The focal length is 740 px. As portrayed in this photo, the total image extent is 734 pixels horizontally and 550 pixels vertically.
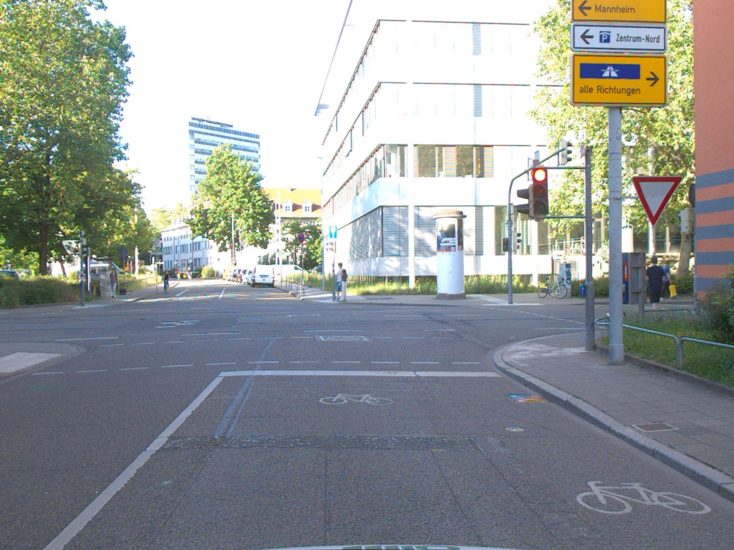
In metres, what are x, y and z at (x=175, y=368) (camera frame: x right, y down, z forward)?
(-3.11, 1.46, 12.04)

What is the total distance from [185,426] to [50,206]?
38914 mm

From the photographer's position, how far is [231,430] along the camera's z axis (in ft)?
23.9

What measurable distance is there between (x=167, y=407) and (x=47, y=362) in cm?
641

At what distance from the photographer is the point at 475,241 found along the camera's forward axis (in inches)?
1889

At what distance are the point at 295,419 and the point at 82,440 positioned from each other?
6.82ft

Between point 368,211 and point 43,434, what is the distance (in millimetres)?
45908

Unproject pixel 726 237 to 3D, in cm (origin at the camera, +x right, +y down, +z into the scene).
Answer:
(790, -79, 1630)

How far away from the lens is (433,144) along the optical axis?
47.4 meters

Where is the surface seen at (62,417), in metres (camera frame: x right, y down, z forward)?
(-3.43, 1.52, 8.31)

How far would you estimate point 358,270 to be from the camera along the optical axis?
58433 mm

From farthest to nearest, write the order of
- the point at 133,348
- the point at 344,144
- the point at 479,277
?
the point at 344,144 → the point at 479,277 → the point at 133,348

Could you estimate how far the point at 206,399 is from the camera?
29.5 ft

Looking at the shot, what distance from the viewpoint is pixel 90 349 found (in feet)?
52.3

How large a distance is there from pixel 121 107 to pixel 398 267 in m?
19.5

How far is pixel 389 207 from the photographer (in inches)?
1856

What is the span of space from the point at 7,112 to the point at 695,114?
84.6ft

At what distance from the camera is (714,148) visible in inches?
658

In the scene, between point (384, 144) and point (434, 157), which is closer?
point (384, 144)

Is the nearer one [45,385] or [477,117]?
[45,385]

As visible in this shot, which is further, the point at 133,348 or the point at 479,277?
the point at 479,277

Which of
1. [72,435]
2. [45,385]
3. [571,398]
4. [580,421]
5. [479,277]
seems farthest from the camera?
[479,277]

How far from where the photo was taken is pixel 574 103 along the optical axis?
1089 cm
